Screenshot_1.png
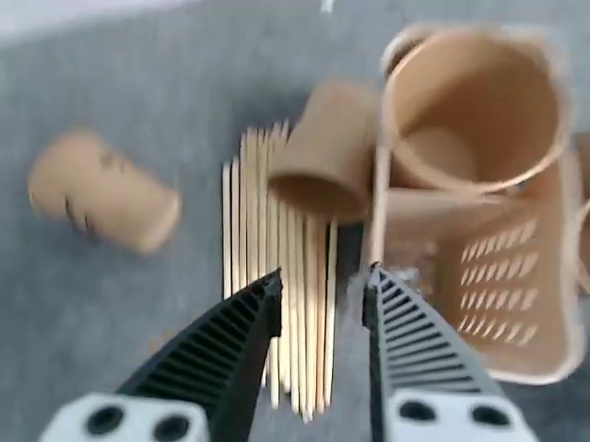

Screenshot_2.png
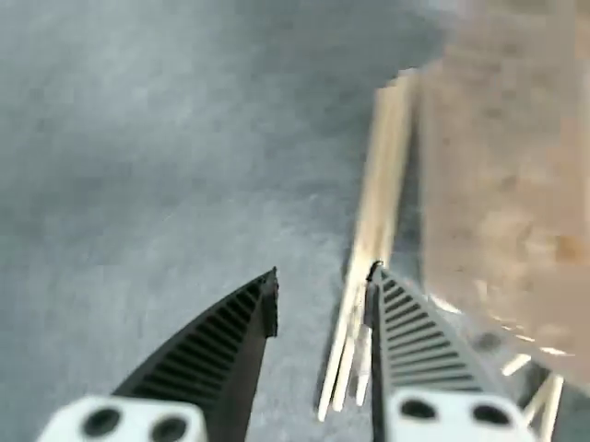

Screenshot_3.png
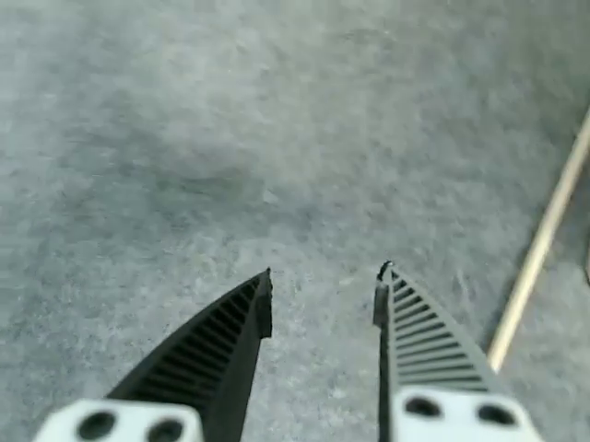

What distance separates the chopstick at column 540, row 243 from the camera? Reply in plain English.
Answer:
Estimated at 20.3 cm.
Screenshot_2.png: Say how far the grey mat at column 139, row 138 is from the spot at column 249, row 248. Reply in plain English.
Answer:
Somewhere around 9.2 cm.
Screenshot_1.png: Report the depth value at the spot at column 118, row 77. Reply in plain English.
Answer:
I'd say 37.2 cm.
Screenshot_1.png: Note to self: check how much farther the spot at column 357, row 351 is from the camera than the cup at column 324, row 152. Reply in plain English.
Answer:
Looks like 4.3 cm.
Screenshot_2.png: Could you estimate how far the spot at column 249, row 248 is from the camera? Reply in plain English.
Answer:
Somewhere near 23.6 cm.
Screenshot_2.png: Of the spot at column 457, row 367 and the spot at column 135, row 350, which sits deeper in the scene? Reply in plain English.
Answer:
I think the spot at column 135, row 350.
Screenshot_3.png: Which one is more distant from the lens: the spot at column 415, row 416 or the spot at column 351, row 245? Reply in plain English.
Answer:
I think the spot at column 351, row 245.
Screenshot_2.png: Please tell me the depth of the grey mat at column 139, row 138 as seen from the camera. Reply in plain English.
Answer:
It's about 24.3 cm away.
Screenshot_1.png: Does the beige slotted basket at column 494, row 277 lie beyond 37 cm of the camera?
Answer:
No
